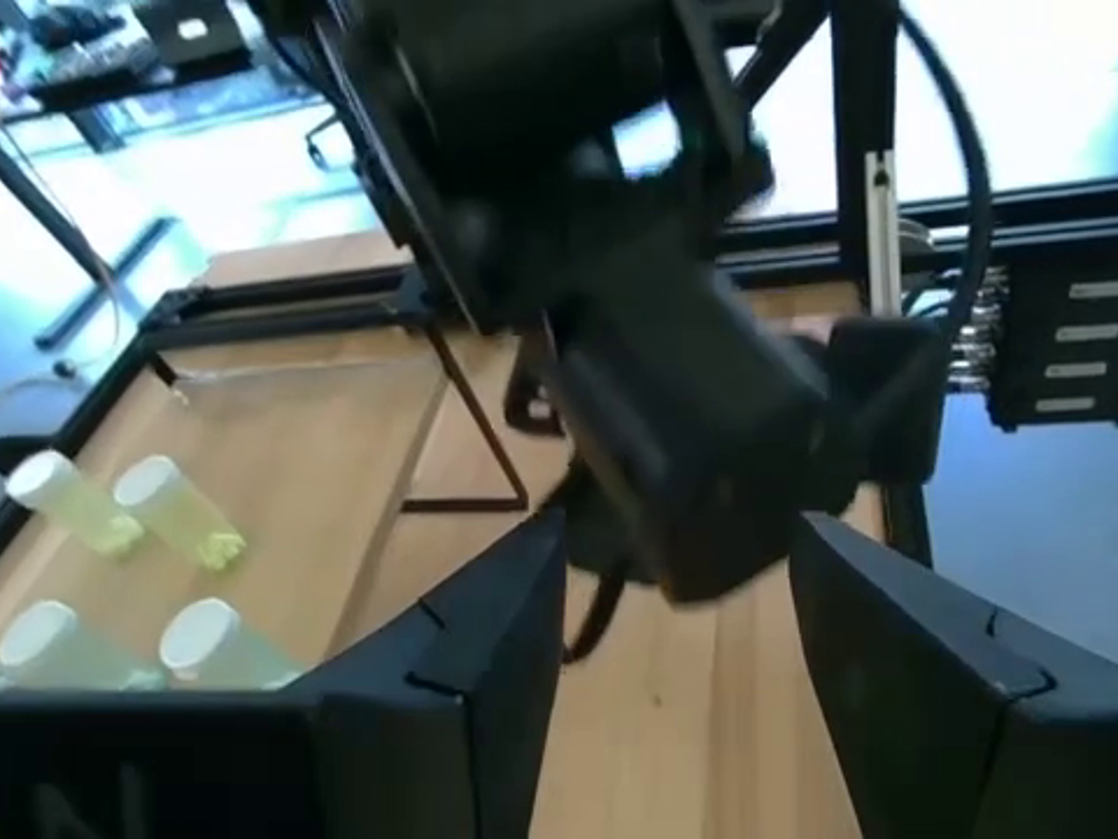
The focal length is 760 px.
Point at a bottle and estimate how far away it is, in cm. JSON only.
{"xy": [47, 485], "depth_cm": 34.6}
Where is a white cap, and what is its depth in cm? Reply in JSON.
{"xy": [208, 621], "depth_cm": 26.4}
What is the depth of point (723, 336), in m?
0.161
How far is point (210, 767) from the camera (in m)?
0.035
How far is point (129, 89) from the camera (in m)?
1.863
